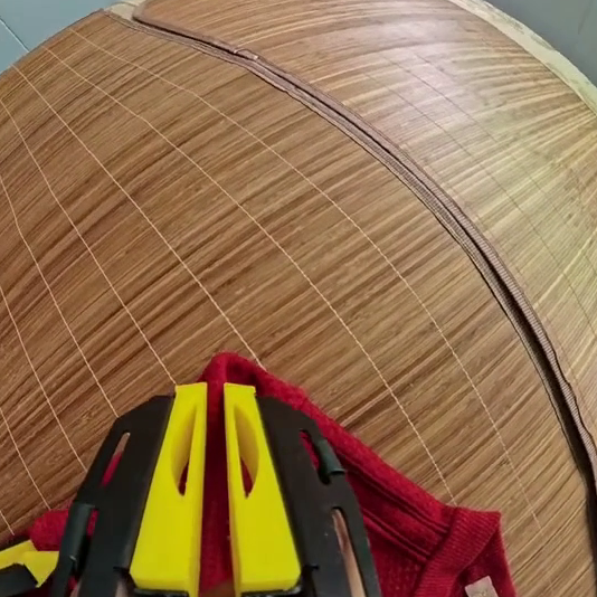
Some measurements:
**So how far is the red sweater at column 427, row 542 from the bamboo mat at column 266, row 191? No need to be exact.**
approximately 12 in

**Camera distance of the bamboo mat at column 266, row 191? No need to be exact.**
approximately 11 in

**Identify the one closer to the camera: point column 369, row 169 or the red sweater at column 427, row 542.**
the red sweater at column 427, row 542

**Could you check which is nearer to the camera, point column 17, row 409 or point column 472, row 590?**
point column 472, row 590

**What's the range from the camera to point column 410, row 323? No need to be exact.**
approximately 10 in

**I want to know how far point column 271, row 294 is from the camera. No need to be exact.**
approximately 10 in

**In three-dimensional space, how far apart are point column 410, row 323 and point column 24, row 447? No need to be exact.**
approximately 14 in

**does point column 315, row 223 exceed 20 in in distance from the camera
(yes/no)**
no

